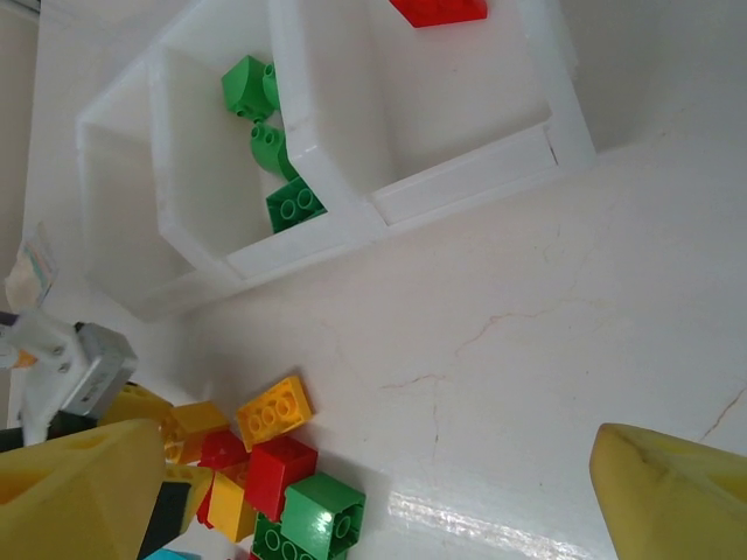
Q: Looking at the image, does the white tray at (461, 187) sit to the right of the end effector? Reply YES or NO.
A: YES
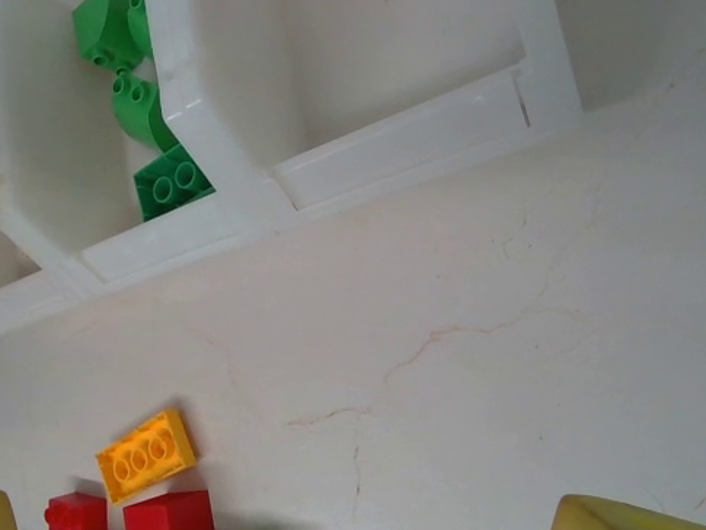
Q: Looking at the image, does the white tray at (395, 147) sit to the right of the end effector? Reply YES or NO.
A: YES
